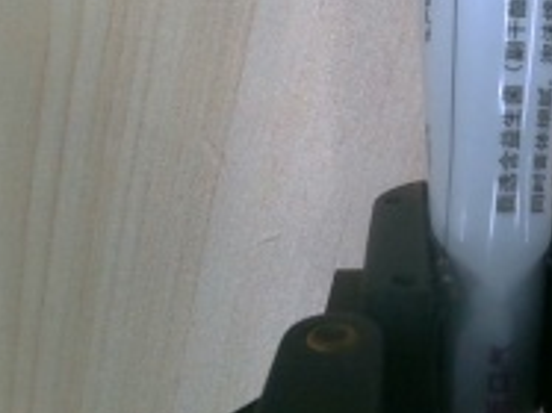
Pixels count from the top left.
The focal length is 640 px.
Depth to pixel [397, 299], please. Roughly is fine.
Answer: From the lens, pixel [397, 299] is about 7 cm away.
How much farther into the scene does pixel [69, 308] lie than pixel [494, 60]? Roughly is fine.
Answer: Relative to pixel [494, 60], pixel [69, 308] is further back by 6 cm.
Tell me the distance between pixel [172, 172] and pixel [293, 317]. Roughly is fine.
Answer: Pixel [172, 172] and pixel [293, 317] are 4 cm apart.
